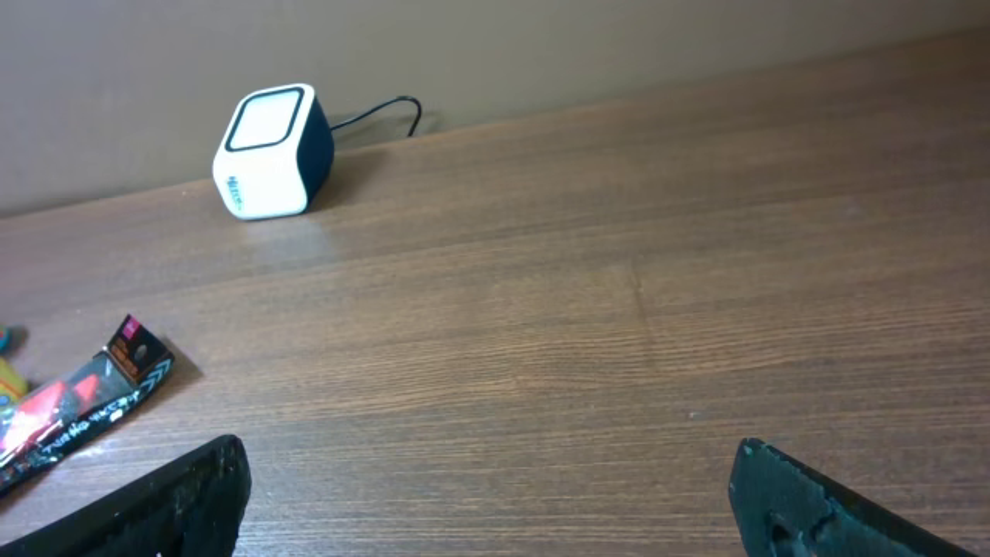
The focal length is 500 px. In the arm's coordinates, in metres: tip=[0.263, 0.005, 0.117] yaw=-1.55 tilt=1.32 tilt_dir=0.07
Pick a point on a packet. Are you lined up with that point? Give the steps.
Packet: at (78, 406)
Going straight down, the gripper lands: below the picture
Gap right in the picture: about -0.285 m
Gap up in the picture: about 0.137 m
Picture right, in the arm's axes = (cos(yaw), sin(yaw)) = (cos(-1.55), sin(-1.55)) = (0.021, -1.000)
Picture up, in the arm's axes = (-sin(yaw), cos(yaw)) = (1.000, 0.021)
Move = gap right * picture right + gap up * picture up = -0.285 * (0.021, -1.000) + 0.137 * (1.000, 0.021) = (0.131, 0.288) m
Goal = tip + move = (0.263, 0.005) + (0.131, 0.288) = (0.394, 0.293) m
Length of the move = sqrt(0.131^2 + 0.288^2) = 0.316 m
Lined up (within 0.02 m)? 0.316 >= 0.02, so no
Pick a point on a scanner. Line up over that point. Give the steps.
Scanner: at (273, 152)
Going straight down, the gripper lands: below the picture
Gap right in the picture: about -0.218 m
Gap up in the picture: about 0.375 m
Picture right, in the arm's axes = (cos(yaw), sin(yaw)) = (cos(-1.55), sin(-1.55)) = (0.021, -1.000)
Picture up, in the arm's axes = (-sin(yaw), cos(yaw)) = (1.000, 0.021)
Move = gap right * picture right + gap up * picture up = -0.218 * (0.021, -1.000) + 0.375 * (1.000, 0.021) = (0.370, 0.226) m
Goal = tip + move = (0.263, 0.005) + (0.370, 0.226) = (0.633, 0.231) m
Length of the move = sqrt(0.370^2 + 0.226^2) = 0.434 m
Lined up to begin with (within 0.02 m)? 0.434 >= 0.02, so no
